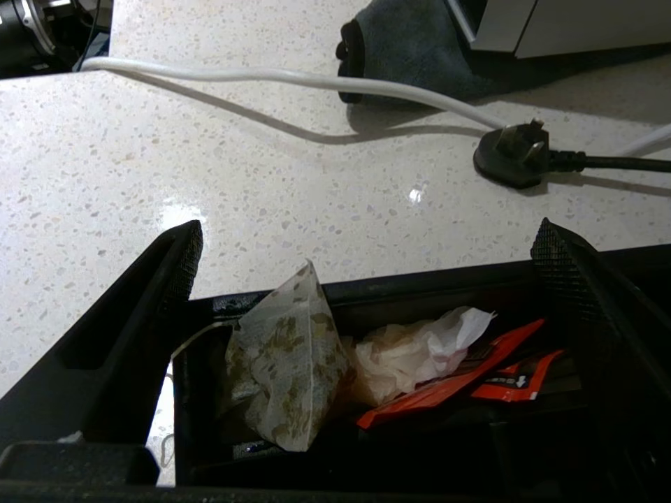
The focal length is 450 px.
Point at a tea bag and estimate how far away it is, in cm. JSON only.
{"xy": [286, 358], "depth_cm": 10.9}
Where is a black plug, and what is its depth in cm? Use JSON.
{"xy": [510, 158], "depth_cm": 25.0}
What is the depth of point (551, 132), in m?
0.284
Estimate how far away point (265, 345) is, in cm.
11.4
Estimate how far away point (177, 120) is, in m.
0.275
